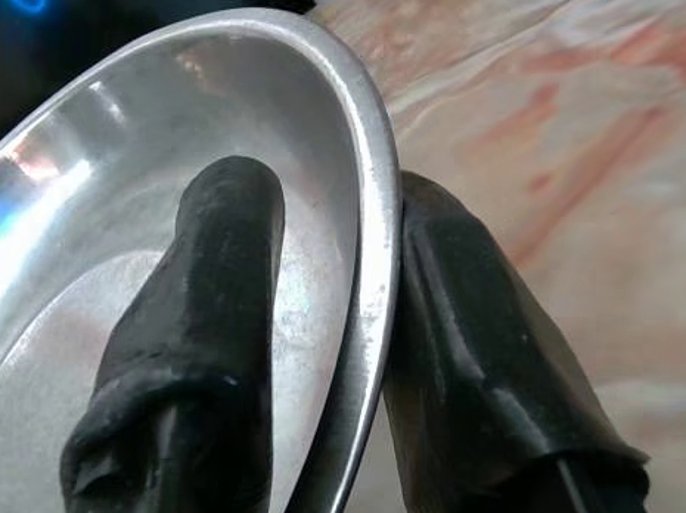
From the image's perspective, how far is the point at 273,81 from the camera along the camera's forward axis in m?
0.135

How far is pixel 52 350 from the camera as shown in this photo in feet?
0.566

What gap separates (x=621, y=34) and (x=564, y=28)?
5.3cm

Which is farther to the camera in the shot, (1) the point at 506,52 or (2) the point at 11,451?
(1) the point at 506,52

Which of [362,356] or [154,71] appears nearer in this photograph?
[362,356]

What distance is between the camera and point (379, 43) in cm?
60.4

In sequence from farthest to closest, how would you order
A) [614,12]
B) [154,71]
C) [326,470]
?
[614,12], [154,71], [326,470]

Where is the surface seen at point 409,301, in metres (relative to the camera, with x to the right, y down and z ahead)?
(0.007, 0.005, 0.068)

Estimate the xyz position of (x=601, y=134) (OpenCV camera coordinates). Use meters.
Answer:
(0.121, -0.057, 0.286)

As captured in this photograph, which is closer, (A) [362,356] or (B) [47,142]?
(A) [362,356]

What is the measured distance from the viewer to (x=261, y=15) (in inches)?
5.34

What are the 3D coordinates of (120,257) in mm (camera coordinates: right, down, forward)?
(-68, 0, 177)

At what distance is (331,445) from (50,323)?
147 mm

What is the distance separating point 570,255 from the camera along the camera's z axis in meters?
0.237

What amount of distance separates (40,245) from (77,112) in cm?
4.7

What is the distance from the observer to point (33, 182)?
194 mm

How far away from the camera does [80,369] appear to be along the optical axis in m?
0.160

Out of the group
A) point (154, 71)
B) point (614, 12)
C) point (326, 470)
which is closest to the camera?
point (326, 470)

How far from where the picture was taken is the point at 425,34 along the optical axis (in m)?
0.538

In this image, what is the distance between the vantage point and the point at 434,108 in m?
0.409

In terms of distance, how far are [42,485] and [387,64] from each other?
47.0 cm

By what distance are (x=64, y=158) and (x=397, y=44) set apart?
16.89 inches

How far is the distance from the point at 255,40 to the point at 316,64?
0.029 meters
